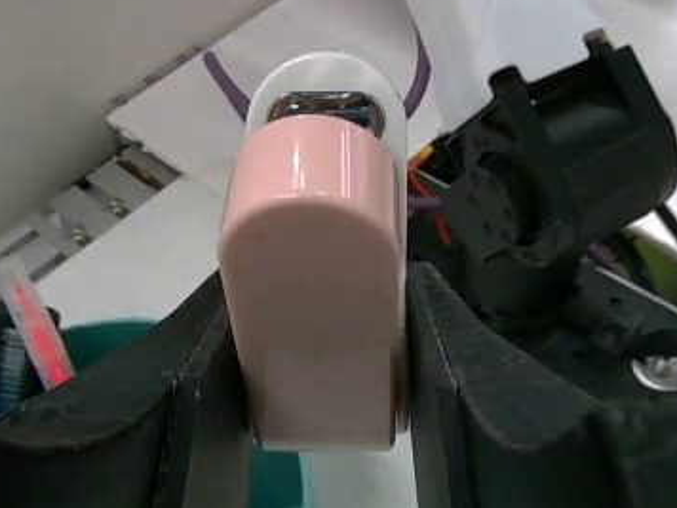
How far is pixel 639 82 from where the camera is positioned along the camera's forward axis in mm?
287

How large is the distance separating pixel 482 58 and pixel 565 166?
0.176ft

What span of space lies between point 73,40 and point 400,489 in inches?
12.95

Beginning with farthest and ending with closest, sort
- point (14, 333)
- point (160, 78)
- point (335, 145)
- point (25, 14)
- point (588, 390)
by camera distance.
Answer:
point (160, 78)
point (25, 14)
point (588, 390)
point (14, 333)
point (335, 145)

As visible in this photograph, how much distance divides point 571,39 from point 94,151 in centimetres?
34.7

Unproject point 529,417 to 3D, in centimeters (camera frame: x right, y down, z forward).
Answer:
(1.8, 1.6, 7.2)

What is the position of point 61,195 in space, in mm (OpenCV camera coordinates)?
(-183, -40, 496)

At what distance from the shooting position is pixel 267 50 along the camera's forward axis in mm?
544

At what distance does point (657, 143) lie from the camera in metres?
0.284

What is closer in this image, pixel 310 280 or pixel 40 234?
pixel 310 280

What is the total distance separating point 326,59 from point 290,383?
52mm

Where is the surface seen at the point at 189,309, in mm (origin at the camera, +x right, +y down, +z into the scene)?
(-22, 8, 114)

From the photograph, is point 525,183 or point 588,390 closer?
point 525,183

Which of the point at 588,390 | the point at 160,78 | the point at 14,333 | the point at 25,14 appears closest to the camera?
the point at 14,333

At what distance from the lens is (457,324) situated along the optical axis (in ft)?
0.345

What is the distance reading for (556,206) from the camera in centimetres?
27.5

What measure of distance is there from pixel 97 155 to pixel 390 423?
453 mm

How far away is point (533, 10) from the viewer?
285 mm

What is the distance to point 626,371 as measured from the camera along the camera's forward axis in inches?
14.21

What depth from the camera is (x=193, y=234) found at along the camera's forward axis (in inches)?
17.47

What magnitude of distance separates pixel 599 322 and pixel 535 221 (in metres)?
0.109

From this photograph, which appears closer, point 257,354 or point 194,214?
point 257,354

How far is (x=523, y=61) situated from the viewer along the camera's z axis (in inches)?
11.07
